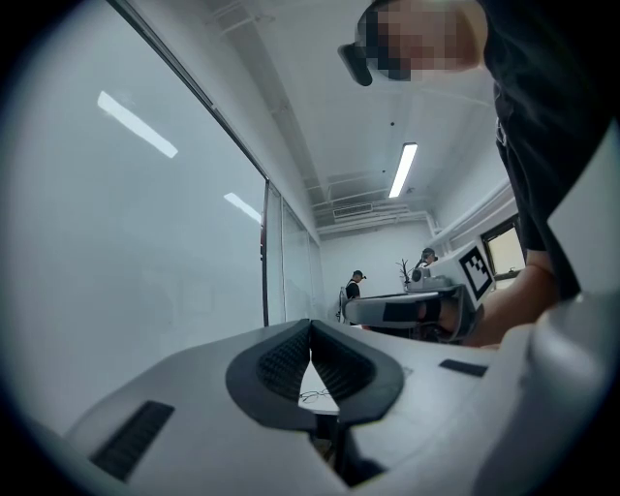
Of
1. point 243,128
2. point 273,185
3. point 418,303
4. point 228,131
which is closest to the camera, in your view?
point 418,303

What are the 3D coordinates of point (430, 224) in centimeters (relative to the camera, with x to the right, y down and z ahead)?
(282.6, -55.7, 282.9)

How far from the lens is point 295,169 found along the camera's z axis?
2.443 m

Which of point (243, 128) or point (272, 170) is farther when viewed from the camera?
point (272, 170)

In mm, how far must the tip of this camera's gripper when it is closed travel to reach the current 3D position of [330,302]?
3379

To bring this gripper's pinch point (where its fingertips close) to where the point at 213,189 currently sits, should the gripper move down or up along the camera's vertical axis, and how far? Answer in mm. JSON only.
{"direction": "up", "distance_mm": 181}

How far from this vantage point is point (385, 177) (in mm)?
2787

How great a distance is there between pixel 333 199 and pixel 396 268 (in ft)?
7.360

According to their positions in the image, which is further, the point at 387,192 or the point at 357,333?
the point at 387,192

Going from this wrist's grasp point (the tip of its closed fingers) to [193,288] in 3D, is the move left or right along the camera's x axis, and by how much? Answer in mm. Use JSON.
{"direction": "left", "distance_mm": 201}

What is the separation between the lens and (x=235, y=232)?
331 millimetres

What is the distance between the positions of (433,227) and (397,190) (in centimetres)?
152.9

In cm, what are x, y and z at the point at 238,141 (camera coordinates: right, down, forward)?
(-21.8, -32.8, 36.8)

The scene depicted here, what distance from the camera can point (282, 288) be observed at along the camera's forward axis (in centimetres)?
132.6

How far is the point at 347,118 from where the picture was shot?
1.641m

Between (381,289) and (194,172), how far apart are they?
3572 millimetres

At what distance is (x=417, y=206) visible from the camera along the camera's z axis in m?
3.189

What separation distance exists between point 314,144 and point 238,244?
94.45 inches

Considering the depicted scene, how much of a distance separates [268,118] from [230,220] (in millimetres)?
2050

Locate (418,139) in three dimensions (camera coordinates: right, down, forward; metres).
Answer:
(1.803, -1.802, 1.740)

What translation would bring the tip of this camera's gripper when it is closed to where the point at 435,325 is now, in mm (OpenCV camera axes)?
(141, 39, 20)

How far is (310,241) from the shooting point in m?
2.761

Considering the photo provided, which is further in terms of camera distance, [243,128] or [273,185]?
[273,185]

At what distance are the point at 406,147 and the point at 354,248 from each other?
2472 mm

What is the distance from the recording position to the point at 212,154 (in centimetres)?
26.9

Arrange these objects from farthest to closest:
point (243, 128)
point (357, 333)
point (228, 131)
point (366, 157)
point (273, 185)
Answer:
1. point (366, 157)
2. point (273, 185)
3. point (243, 128)
4. point (228, 131)
5. point (357, 333)

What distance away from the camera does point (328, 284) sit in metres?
3.393
